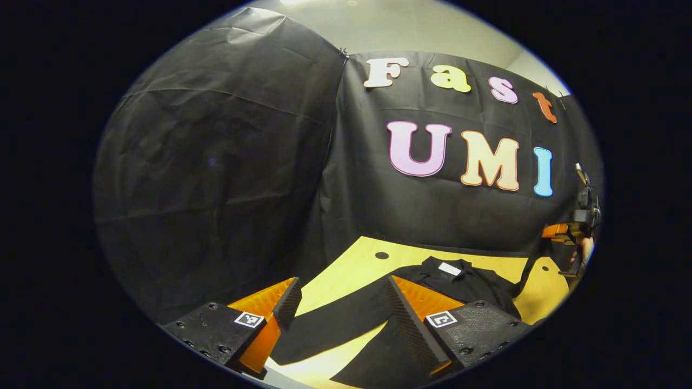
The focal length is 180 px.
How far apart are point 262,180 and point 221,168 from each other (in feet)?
0.55

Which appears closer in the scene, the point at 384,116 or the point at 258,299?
the point at 258,299

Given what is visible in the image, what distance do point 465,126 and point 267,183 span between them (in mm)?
913

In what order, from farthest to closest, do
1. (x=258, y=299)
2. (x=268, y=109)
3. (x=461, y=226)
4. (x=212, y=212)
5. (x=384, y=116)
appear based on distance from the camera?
(x=384, y=116)
(x=461, y=226)
(x=268, y=109)
(x=212, y=212)
(x=258, y=299)

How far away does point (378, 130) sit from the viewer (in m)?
0.83

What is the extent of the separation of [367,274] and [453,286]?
25.5 cm

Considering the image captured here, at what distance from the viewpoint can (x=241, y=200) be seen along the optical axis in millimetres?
472

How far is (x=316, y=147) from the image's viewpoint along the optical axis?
2.683 feet

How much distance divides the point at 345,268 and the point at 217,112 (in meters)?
0.66

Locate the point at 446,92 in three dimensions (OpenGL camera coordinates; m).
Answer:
(0.526, 0.621, -0.624)

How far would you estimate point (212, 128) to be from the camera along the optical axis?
0.33m

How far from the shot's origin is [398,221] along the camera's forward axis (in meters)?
0.80

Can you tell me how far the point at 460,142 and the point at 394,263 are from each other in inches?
26.16

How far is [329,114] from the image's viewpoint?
0.87 metres

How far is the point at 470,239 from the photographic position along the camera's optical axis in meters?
0.64

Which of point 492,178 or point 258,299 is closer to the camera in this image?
point 258,299

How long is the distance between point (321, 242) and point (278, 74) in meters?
1.02

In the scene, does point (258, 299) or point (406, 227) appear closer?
point (258, 299)

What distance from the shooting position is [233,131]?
401 mm

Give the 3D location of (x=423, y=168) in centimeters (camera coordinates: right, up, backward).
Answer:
(35.8, 14.6, -72.8)

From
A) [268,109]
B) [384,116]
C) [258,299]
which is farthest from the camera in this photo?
[384,116]

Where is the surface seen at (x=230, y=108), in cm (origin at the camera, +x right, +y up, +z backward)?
(-35.0, 30.2, -36.4)

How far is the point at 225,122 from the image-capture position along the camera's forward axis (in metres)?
0.37
